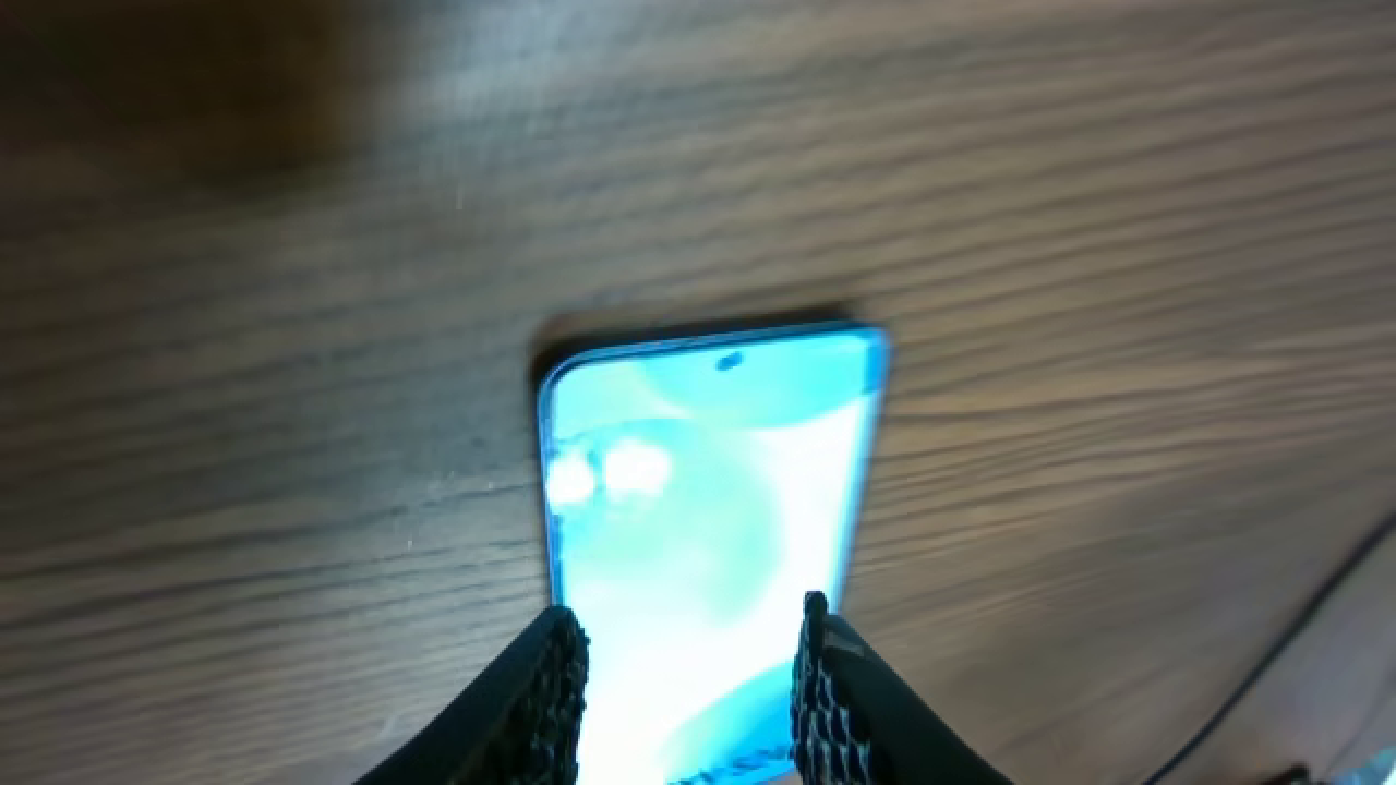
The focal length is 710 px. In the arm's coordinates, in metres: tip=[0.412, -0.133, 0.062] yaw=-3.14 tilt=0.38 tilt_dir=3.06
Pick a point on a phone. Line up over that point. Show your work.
Phone: pixel (705, 432)
Where the gripper would land: (588, 433)
Error right in the picture ≈ 0.026 m
Error up in the picture ≈ -0.006 m
Picture right, in the arm's axes = (cos(yaw), sin(yaw)) = (cos(-3.14), sin(-3.14)) = (-1.000, -0.002)
Picture up, in the arm's axes = (-sin(yaw), cos(yaw)) = (0.002, -1.000)
Move = error right · picture right + error up · picture up = 0.026 · (-1.000, -0.002) + (-0.006) · (0.002, -1.000) = (-0.026, 0.006) m
Goal = tip + move = (0.412, -0.133) + (-0.026, 0.006) = (0.386, -0.127) m
Distance to move = √((-0.026)² + 0.006²) = 0.027 m
Lined up before moving (within 0.02 m)? 0.027 ≥ 0.02, so no
